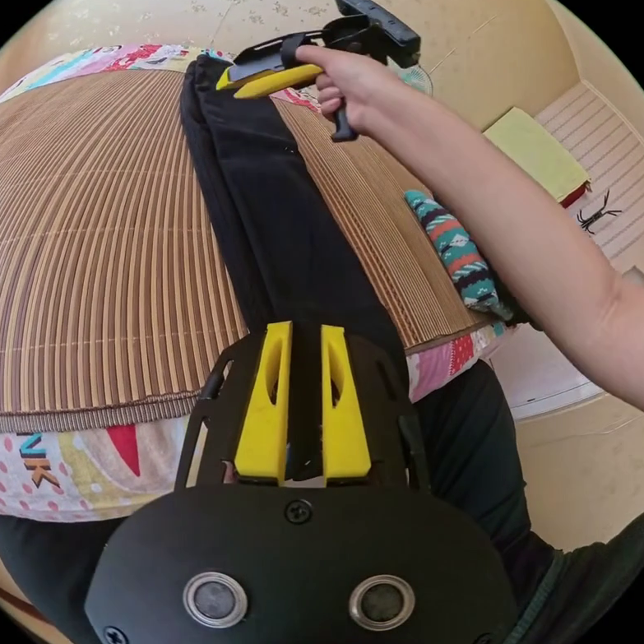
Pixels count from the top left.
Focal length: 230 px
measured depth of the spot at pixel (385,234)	54.3 centimetres
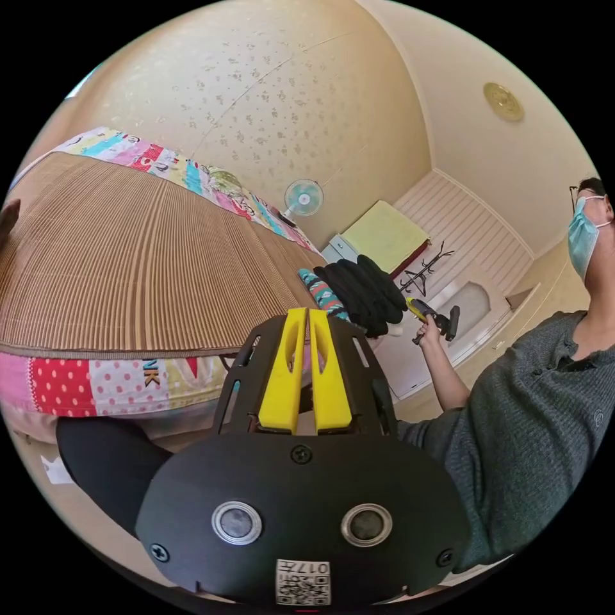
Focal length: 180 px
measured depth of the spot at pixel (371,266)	120.8 centimetres
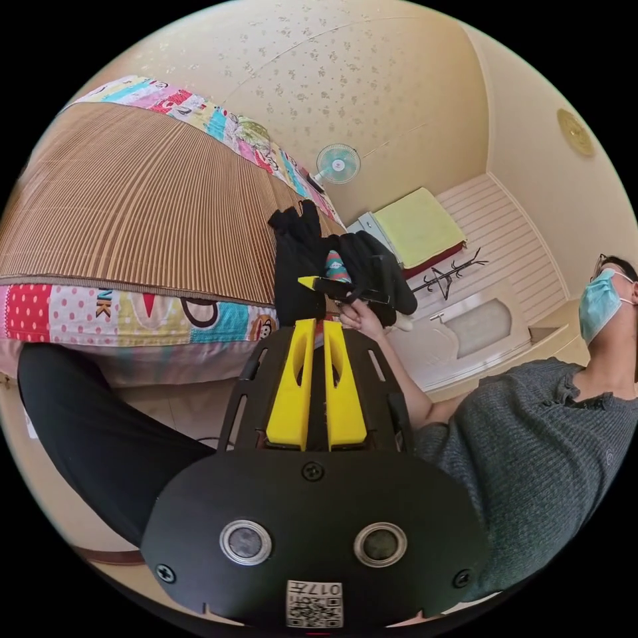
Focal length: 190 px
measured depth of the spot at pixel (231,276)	50.7 centimetres
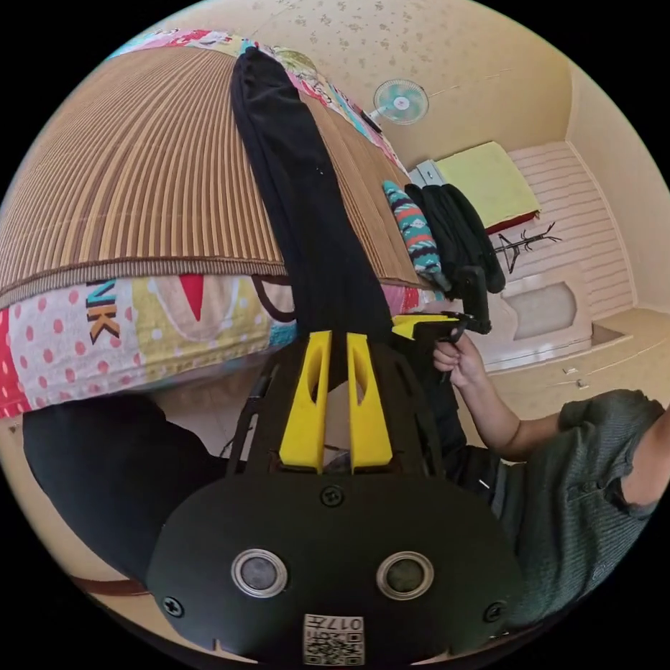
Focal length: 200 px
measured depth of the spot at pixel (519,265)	235.7 centimetres
